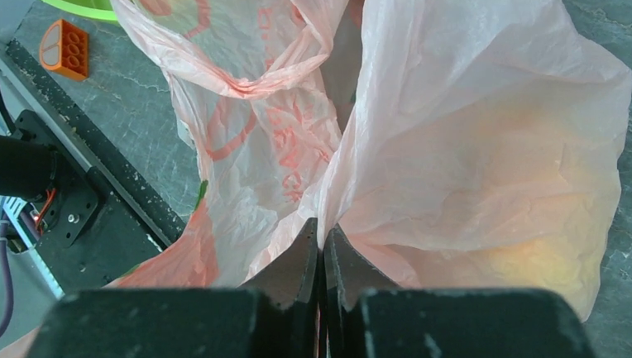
<question>If I'm looking through this camera, how far away is the spot at pixel column 536, row 165? [inches]</question>
<answer>Roughly 8.3 inches from the viewpoint.</answer>
<question>If I'm looking through this camera, how far away is the spot at pixel column 52, row 179? [inches]</question>
<answer>Roughly 15.7 inches from the viewpoint.</answer>
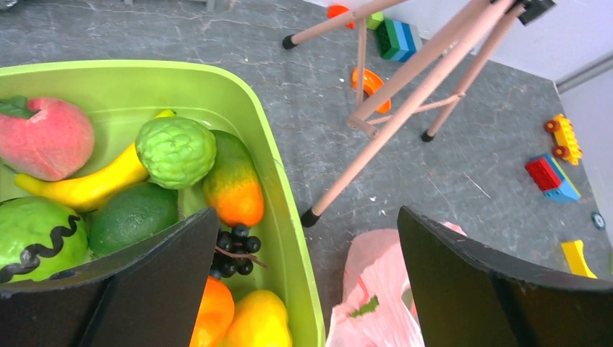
<question>If I'm looking through this camera, how far away is the spot at pixel column 486, row 213? [inches]</question>
<answer>Roughly 21.7 inches from the viewpoint.</answer>
<question>If I'm looking through this camera, how far away is the spot at pixel column 36, row 73? [inches]</question>
<answer>Roughly 10.8 inches from the viewpoint.</answer>
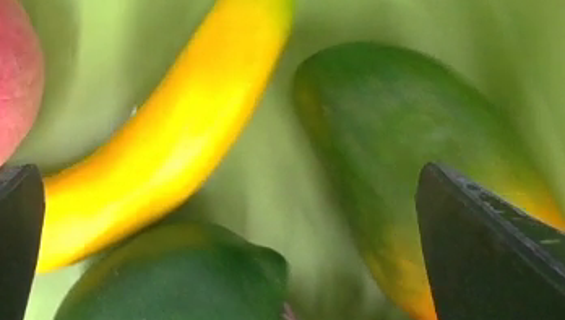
<question>If I'm looking through this camera, how far away is the spot at pixel column 319, row 252? [inches]</question>
<answer>Roughly 10.6 inches from the viewpoint.</answer>
<question>If I'm looking through this camera, how far away is the spot at pixel column 362, row 62? [inches]</question>
<answer>Roughly 8.8 inches from the viewpoint.</answer>
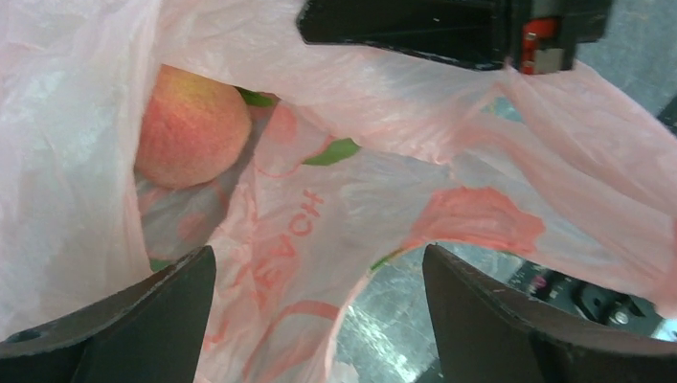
<question>If I'm looking through this camera, how far away is the spot at pixel column 221, row 276? [inches]</question>
<answer>Roughly 9.2 inches from the viewpoint.</answer>
<question>If I'm looking through this camera, how far away is the spot at pixel column 554, row 90? [inches]</question>
<answer>Roughly 4.9 inches from the viewpoint.</answer>
